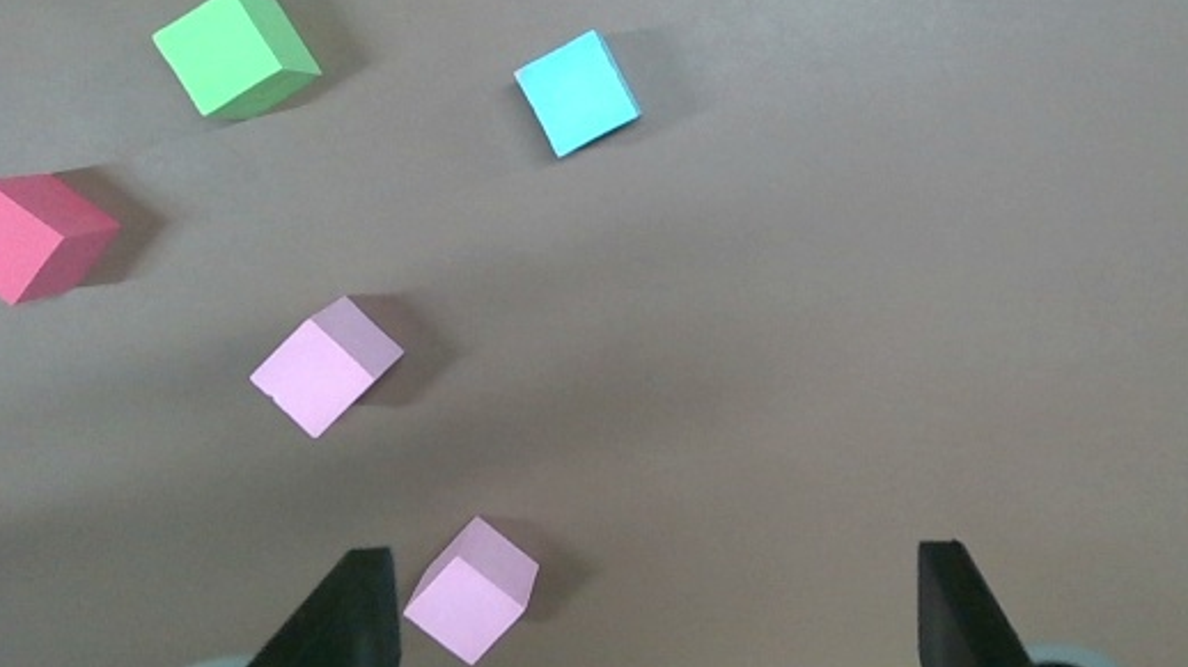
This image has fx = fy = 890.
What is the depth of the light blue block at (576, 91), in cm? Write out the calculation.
Actual span ~ 6.0 cm
Opposite edges: (556, 51), (600, 136)
Span in pixels = sqrt((600 - 556)**2 + (136 - 51)**2) = 96 px
Distance = focal length * actual span / span in pixels = 890 * 6.0 / 96 = 55.6 cm
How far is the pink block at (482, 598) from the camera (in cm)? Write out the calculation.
Actual span ~ 6.6 cm
Opposite edges: (436, 562), (512, 622)
Span in pixels = sqrt((512 - 436)**2 + (622 - 562)**2) = 97 px
Distance = focal length * actual span / span in pixels = 890 * 6.6 / 97 = 60.6 cm
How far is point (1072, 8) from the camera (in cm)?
61.5
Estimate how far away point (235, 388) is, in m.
0.65
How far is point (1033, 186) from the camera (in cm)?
63.3
